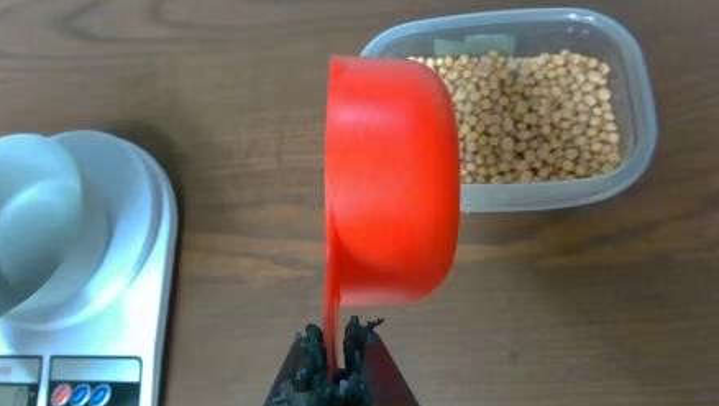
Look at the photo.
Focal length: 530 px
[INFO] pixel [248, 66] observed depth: 17 inches
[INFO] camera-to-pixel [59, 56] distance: 18 inches
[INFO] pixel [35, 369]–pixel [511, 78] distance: 14 inches
